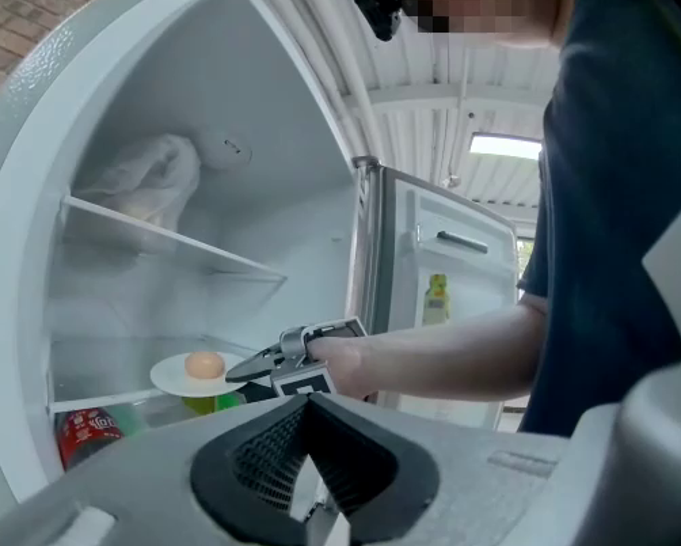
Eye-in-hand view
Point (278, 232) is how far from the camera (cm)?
49.4 cm
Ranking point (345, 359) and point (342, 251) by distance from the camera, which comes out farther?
point (342, 251)
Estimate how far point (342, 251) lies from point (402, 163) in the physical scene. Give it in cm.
240.9 cm
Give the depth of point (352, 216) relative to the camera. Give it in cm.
44.7 cm
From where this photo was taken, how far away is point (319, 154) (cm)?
36.8 cm
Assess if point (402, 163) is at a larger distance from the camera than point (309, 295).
yes
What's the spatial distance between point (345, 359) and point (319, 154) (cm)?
36.1 cm
